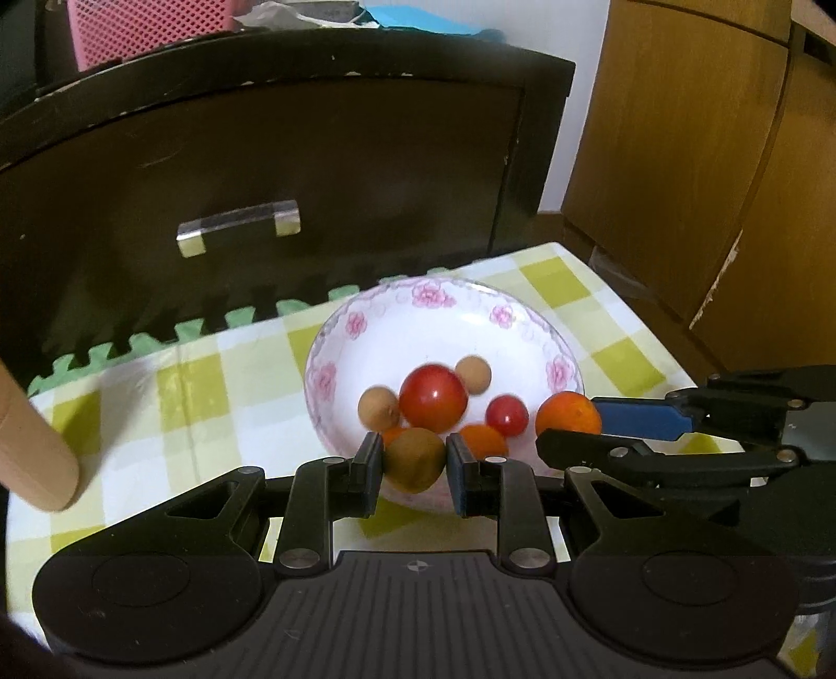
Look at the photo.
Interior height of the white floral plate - 2.9 centimetres
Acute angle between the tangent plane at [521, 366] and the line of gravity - 66°
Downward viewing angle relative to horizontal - 49°
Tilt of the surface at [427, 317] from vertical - 64°
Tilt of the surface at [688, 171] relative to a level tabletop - 87°
